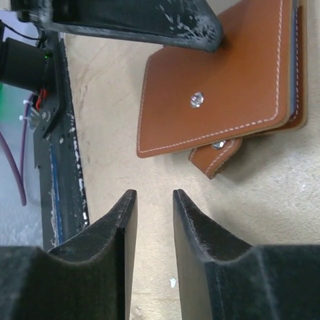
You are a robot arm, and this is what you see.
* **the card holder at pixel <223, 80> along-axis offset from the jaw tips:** 1.4 inches
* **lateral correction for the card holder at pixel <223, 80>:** right
